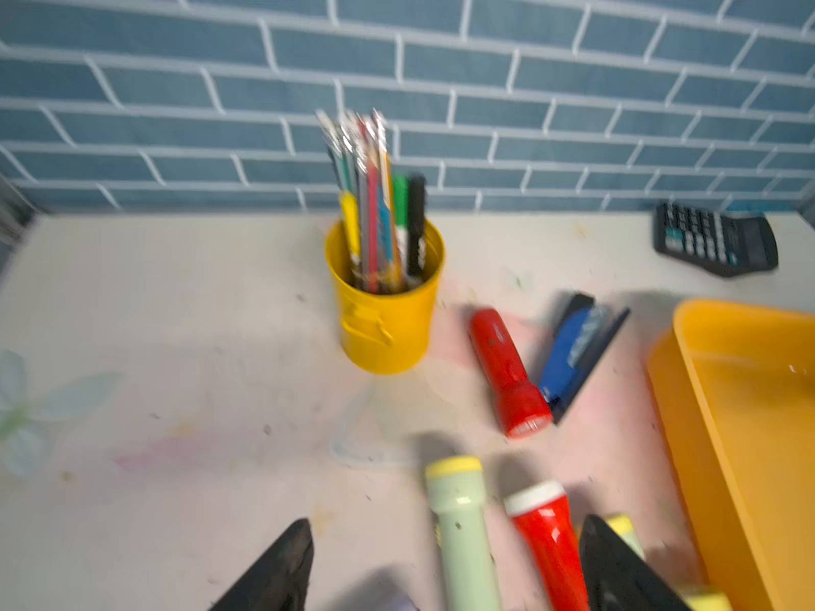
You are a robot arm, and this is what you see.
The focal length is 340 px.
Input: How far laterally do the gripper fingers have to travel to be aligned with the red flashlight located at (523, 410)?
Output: 6.7 cm right
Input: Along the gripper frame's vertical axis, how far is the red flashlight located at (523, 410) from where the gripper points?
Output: 10.7 cm down
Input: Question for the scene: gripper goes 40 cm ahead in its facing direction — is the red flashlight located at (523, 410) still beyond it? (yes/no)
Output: No
